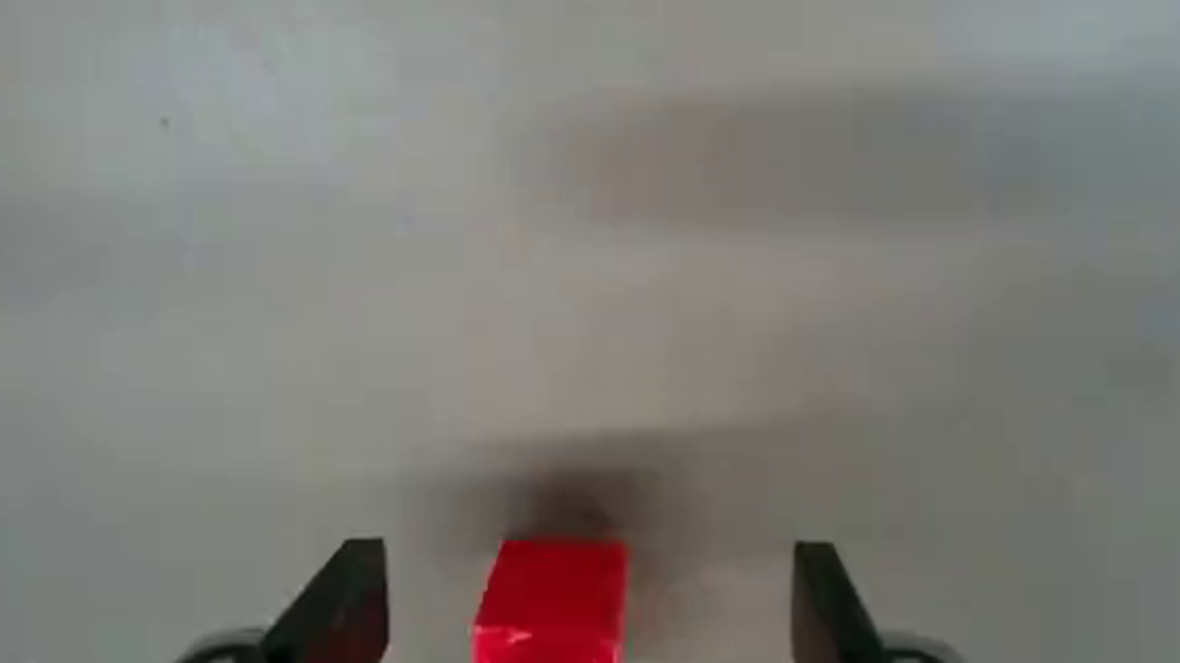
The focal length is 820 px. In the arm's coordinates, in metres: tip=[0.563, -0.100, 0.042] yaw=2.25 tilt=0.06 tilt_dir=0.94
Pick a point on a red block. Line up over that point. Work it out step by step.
Red block: pixel (554, 655)
Spot straight below the gripper: (601, 487)
Error right in the image: about -0.009 m
Error up in the image: about -0.019 m
Image right, in the arm's axes = (cos(yaw), sin(yaw)) = (cos(2.25), sin(2.25)) = (-0.628, 0.778)
Image up, in the arm's axes = (-sin(yaw), cos(yaw)) = (-0.778, -0.628)
Move = error right * image right + error up * image up = -0.009 * (-0.628, 0.778) + (-0.019) * (-0.778, -0.628) = (0.020, 0.005) m
Target = tip + move = (0.563, -0.100) + (0.020, 0.005) = (0.583, -0.095) m
Distance to move = sqrt(0.020^2 + 0.005^2) = 0.021 m
Lined up already (within 0.02 m)? 0.021 >= 0.02, so no
